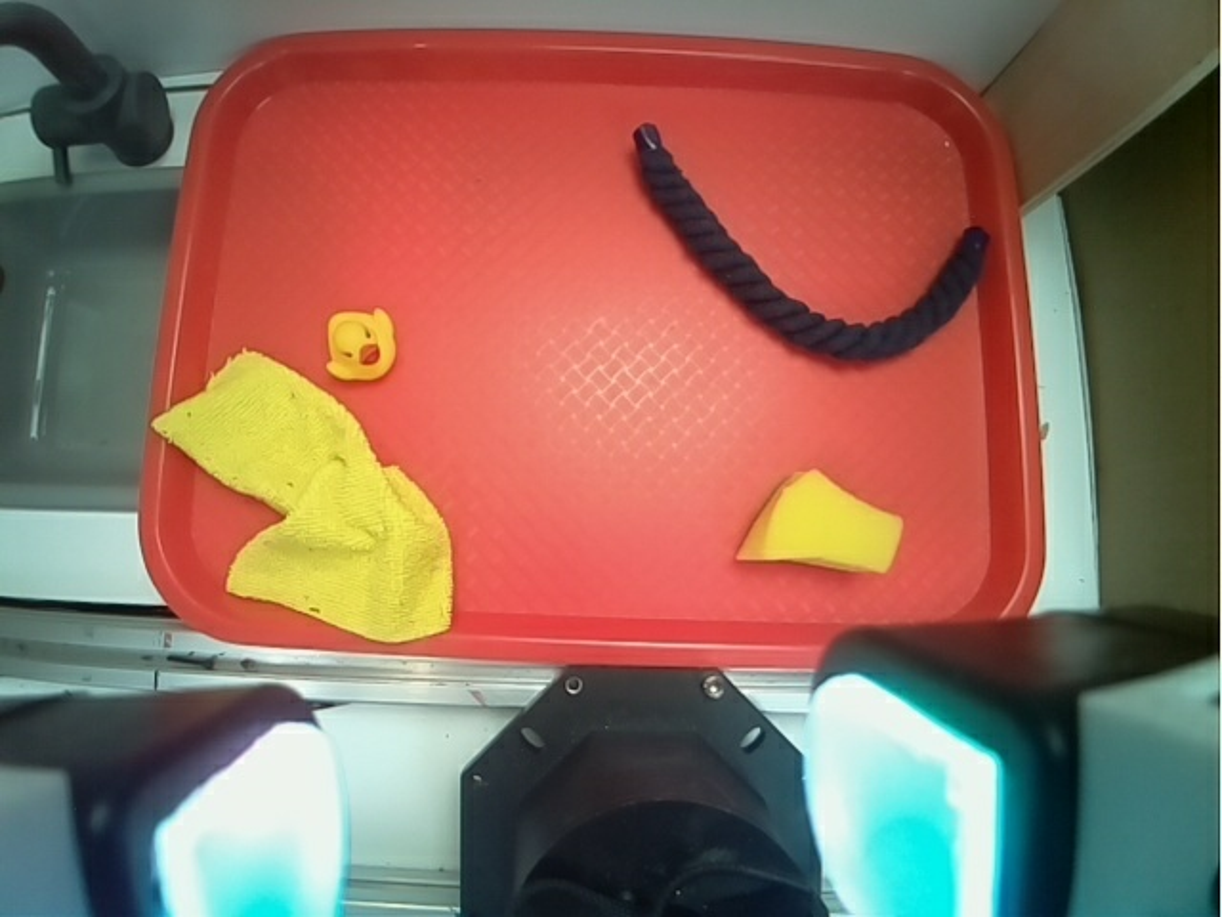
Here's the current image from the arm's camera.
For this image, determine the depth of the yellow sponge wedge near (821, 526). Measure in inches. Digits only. 10.3
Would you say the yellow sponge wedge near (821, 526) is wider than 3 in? No.
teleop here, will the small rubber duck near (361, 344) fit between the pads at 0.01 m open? No.
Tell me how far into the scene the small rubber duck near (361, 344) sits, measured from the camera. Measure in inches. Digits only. 11.0
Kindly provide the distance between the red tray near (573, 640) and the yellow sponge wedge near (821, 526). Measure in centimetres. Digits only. 11.6
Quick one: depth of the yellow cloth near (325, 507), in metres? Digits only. 0.262
